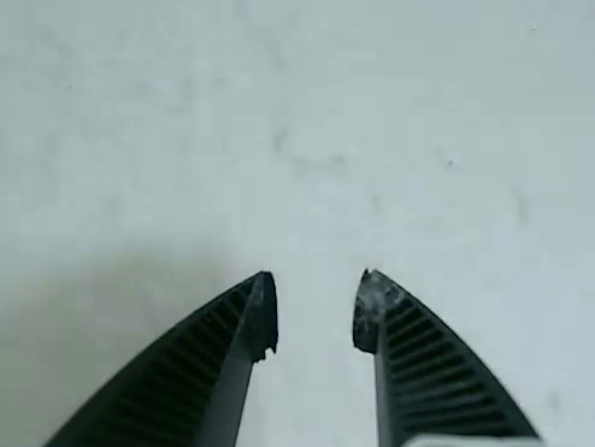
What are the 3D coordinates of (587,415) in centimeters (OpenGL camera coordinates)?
(10.9, -7.2, -19.9)

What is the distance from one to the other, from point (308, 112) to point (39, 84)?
8.4 cm

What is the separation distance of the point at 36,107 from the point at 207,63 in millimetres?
54

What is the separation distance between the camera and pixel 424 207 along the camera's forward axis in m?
0.199

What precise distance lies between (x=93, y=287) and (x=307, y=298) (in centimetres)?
6.4

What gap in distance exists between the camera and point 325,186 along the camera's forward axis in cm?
18.7

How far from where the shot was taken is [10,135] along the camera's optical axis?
15.8 centimetres

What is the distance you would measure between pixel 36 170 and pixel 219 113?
57mm

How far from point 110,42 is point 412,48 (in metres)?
0.110

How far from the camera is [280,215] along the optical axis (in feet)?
0.588

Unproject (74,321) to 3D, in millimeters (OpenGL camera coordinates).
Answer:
(-60, -27, -150)

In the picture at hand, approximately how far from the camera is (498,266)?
203mm

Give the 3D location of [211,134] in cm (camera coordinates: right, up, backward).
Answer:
(-2.8, 2.9, -17.7)

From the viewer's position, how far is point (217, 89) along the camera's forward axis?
181mm

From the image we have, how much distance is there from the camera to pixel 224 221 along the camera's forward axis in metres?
0.172

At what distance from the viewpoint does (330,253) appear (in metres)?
0.182

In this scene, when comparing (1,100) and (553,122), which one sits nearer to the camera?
(1,100)

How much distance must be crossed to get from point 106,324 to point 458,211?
0.128m

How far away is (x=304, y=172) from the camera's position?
185mm
